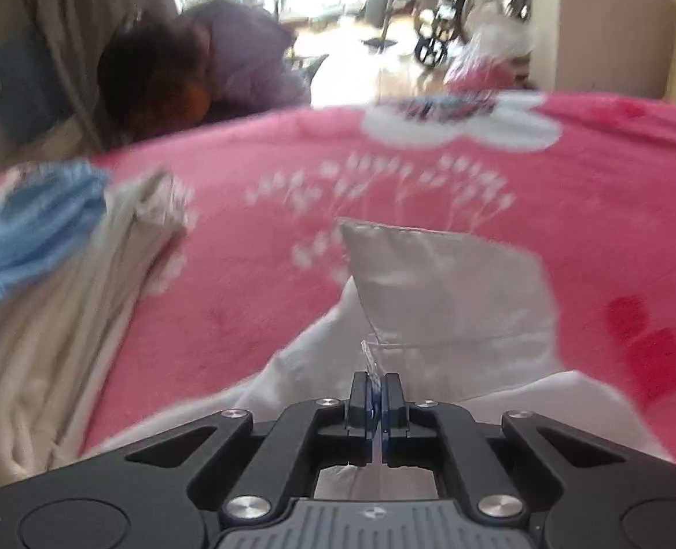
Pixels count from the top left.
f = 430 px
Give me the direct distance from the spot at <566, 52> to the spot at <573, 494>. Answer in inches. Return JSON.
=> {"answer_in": 55.5}
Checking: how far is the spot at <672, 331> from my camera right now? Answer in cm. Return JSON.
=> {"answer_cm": 20.5}
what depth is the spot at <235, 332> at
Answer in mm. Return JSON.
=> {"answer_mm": 262}
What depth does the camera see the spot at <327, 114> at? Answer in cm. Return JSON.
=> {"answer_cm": 44.4}
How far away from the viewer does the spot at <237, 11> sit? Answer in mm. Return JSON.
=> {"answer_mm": 687}
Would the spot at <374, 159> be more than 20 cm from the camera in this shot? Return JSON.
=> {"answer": true}
